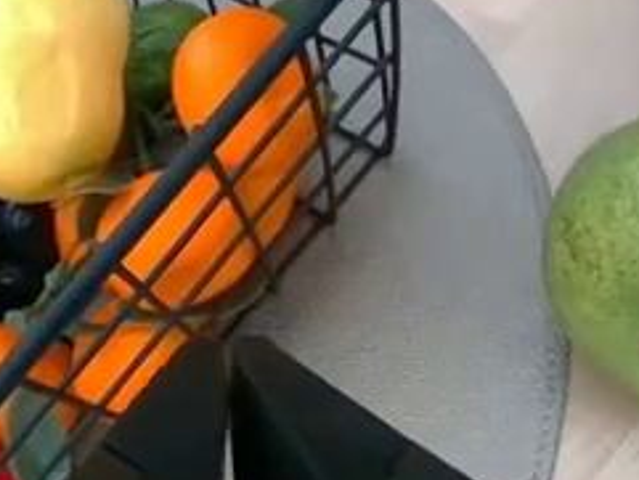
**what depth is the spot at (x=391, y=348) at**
~26.9 cm

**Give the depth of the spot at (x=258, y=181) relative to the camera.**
~23.7 cm

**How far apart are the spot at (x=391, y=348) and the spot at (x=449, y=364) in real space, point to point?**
~1.7 cm

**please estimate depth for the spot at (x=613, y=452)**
~24.5 cm

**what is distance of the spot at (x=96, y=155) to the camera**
~23.3 cm

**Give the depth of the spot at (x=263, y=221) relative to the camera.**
~24.8 cm

